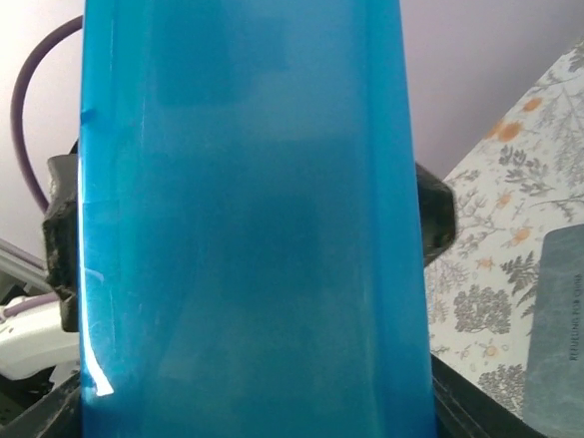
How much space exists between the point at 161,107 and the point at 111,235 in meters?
0.02

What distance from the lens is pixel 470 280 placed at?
1.517 feet

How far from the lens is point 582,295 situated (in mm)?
323

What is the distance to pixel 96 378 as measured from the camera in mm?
66

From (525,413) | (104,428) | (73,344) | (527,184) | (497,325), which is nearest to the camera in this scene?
(104,428)

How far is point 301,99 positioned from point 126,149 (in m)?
0.03

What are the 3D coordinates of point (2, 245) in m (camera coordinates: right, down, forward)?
(-0.492, 0.046, 0.686)

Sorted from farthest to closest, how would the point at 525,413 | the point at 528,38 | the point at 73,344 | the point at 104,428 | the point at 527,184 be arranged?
the point at 528,38
the point at 527,184
the point at 73,344
the point at 525,413
the point at 104,428

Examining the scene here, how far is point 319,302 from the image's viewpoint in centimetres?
7.0

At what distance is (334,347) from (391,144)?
35mm

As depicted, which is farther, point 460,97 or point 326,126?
point 460,97

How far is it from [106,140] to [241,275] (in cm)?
3.3

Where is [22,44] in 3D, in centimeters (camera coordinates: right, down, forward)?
(-36.8, -23.9, 55.1)

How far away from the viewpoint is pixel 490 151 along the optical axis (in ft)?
1.81

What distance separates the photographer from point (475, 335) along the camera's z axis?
42.1cm

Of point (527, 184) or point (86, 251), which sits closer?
point (86, 251)

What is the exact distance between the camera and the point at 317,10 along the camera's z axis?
0.08 m

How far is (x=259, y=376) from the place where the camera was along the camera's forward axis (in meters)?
0.07

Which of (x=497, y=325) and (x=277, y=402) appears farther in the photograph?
(x=497, y=325)

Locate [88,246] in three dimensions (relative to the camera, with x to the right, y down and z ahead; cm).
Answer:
(-3.4, 0.5, 6.9)

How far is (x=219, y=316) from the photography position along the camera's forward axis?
0.223ft

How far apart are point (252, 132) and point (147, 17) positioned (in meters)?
0.03
